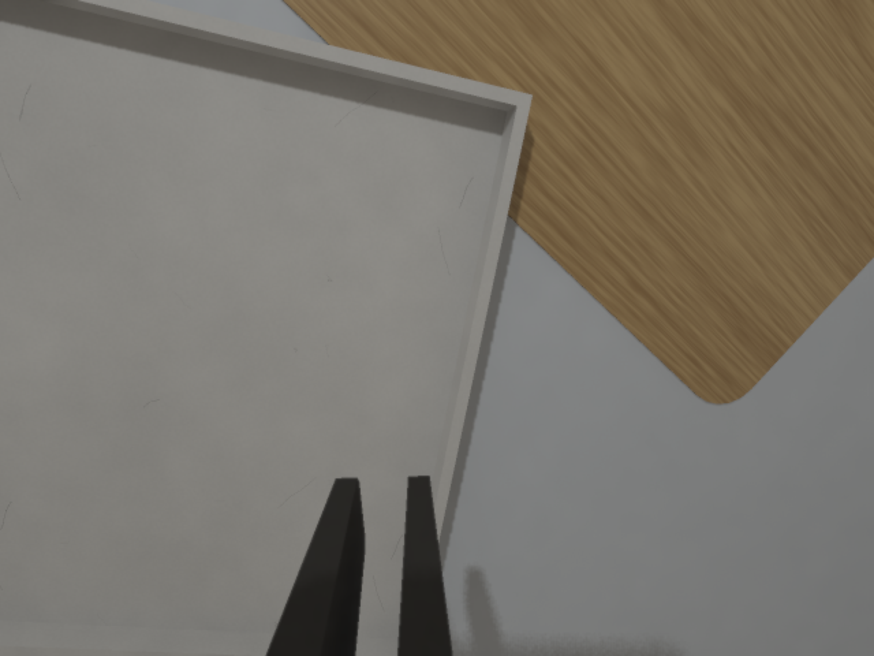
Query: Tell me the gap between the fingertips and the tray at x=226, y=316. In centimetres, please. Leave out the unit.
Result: 8
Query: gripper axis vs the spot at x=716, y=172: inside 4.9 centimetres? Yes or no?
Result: no
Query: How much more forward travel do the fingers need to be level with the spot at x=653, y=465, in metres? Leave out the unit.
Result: 0.07
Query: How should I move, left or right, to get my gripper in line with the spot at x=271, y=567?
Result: left
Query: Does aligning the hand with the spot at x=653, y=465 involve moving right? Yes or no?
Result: yes
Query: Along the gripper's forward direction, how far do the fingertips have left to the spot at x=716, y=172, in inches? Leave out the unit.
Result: 4
